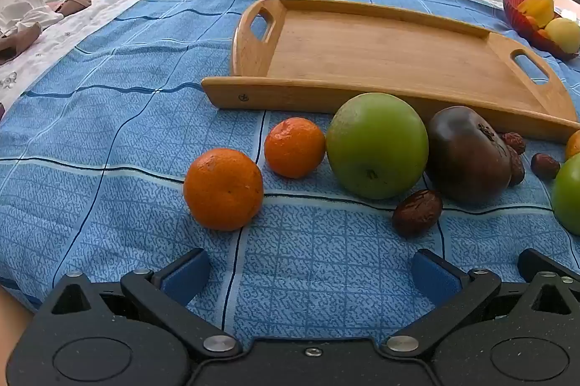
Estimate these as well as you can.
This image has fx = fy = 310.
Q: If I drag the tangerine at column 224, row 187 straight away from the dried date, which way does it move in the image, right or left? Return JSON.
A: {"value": "left"}
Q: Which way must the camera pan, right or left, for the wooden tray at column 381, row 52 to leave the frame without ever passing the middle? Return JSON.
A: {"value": "left"}
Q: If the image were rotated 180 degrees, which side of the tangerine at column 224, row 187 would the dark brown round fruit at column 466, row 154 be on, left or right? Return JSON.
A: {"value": "left"}
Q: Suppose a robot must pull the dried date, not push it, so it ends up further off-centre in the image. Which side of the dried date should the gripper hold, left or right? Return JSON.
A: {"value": "right"}
